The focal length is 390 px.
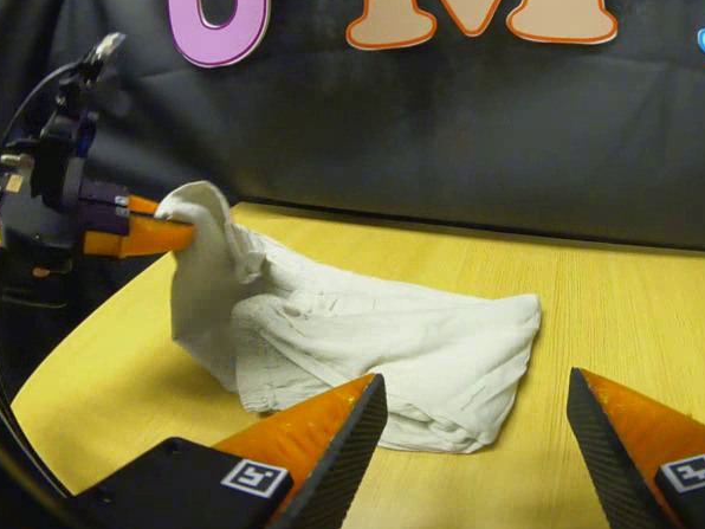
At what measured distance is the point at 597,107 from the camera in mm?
338

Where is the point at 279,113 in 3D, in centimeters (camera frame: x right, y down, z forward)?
(-13.1, -26.1, 55.4)

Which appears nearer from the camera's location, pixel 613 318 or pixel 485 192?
pixel 613 318

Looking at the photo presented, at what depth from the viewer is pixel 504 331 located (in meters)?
0.355

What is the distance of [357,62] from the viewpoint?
43.4 centimetres

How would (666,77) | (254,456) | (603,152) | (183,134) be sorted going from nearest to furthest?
1. (254,456)
2. (666,77)
3. (603,152)
4. (183,134)

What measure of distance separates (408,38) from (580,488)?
57.1 centimetres

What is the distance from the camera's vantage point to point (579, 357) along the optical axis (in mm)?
347

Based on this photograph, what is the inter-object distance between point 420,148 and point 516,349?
13.17 inches

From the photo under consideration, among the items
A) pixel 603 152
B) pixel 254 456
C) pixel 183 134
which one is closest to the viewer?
pixel 254 456

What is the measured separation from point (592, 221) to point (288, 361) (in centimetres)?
46.1

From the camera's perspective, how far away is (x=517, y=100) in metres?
0.383

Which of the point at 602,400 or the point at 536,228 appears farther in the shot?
the point at 536,228

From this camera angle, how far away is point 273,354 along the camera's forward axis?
40.1 cm

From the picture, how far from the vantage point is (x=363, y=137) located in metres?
0.529

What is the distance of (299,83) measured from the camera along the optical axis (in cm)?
49.4

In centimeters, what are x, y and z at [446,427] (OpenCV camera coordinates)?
(7.0, 16.4, 29.7)

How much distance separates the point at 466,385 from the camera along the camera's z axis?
0.313m

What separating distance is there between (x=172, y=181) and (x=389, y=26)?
0.631 m

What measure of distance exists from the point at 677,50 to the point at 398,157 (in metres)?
0.418

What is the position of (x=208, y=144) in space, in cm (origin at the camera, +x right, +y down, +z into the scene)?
(-30.2, -24.8, 68.4)

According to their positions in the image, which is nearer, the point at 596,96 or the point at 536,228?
the point at 596,96

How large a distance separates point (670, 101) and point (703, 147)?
0.088 metres
